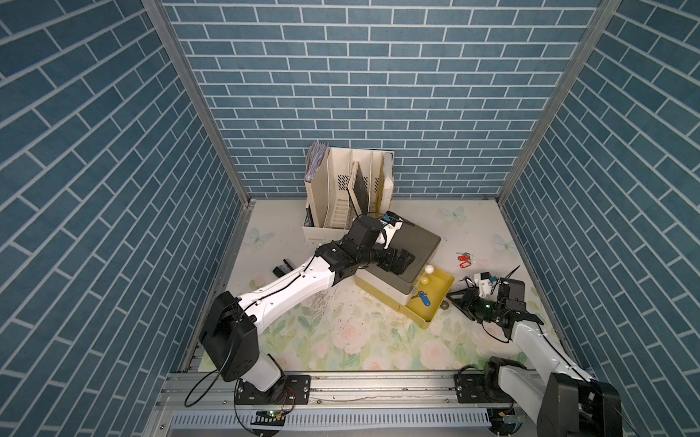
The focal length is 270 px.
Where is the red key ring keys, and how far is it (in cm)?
(465, 257), 104.6 cm
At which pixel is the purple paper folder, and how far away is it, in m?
(317, 152), 0.965 m
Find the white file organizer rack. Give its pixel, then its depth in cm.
(347, 184), 99.3 cm
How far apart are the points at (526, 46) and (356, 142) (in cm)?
60.8
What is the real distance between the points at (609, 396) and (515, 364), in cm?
26.8
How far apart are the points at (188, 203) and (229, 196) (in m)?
0.28
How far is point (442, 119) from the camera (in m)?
0.97
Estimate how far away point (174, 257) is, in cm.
79.8
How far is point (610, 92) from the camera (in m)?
0.72
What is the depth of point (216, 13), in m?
0.73
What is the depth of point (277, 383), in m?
0.65
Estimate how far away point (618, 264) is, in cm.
70.0
